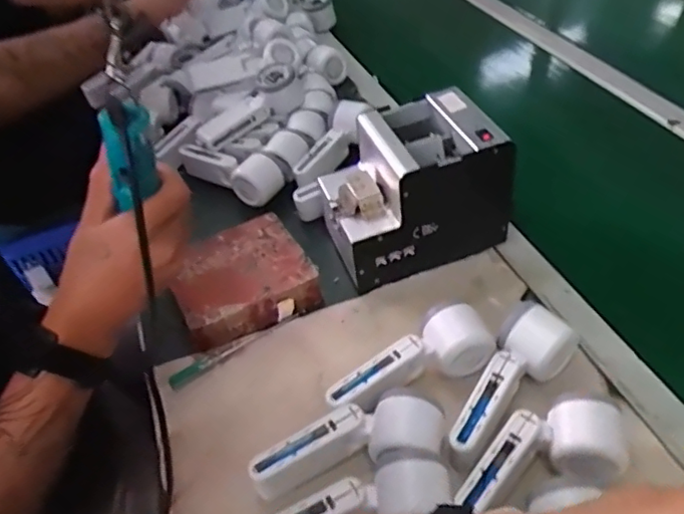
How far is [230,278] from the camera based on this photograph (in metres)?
0.622

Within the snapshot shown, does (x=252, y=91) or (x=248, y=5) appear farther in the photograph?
(x=248, y=5)

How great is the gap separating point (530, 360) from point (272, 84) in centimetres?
49.4

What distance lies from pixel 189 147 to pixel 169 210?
35.1cm

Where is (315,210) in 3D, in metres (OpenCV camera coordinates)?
(-0.032, -0.056, 0.710)

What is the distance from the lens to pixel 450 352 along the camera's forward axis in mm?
534

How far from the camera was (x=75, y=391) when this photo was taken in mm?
433

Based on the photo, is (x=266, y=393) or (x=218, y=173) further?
(x=218, y=173)

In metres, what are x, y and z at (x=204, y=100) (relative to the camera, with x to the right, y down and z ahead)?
(-0.186, -0.210, 0.797)

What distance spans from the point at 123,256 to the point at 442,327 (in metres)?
0.286

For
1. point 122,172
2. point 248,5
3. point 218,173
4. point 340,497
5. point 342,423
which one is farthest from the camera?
point 248,5

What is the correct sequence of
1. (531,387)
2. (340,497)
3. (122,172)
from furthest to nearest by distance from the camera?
(531,387) > (340,497) > (122,172)

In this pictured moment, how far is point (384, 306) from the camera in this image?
2.080 feet

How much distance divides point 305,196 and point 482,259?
0.222 meters

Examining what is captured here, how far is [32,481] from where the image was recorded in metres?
0.434

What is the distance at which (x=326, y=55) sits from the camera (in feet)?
2.996

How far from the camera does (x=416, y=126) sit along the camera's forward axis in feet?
2.148

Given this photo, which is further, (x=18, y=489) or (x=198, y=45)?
(x=198, y=45)

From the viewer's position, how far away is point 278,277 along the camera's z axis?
2.057 ft

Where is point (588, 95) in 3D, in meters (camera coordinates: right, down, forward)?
(0.597, -0.391, 1.434)

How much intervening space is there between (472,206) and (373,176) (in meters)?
0.112

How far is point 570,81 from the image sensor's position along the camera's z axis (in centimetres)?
150.2

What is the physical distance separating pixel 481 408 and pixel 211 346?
0.896 ft
